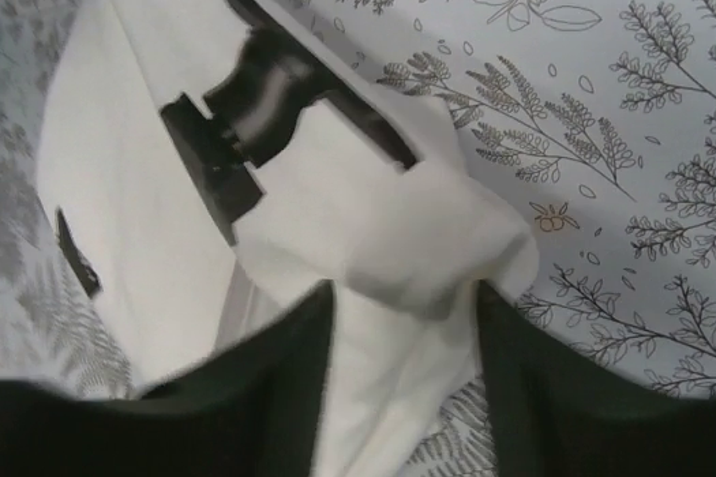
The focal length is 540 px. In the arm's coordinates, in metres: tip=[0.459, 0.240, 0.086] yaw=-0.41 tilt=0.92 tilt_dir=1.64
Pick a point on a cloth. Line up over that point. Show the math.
Cloth: at (404, 241)
Going straight down, the gripper lands at: (450, 274)
Offset right in the image ≈ -0.014 m
Offset up in the image ≈ 0.009 m
Image right, in the arm's axes = (cos(yaw), sin(yaw)) = (cos(-0.41), sin(-0.41)) = (0.917, -0.399)
Image up, in the arm's axes = (-sin(yaw), cos(yaw)) = (0.399, 0.917)
Move = offset right × image right + offset up × image up = -0.014 × (0.917, -0.399) + 0.009 × (0.399, 0.917) = (-0.009, 0.014) m
Target = tip + move = (0.459, 0.240) + (-0.009, 0.014) = (0.450, 0.254) m
Distance to move = √((-0.009)² + 0.014²) = 0.017 m
Lined up already (within 0.02 m)? 0.017 < 0.02, so yes
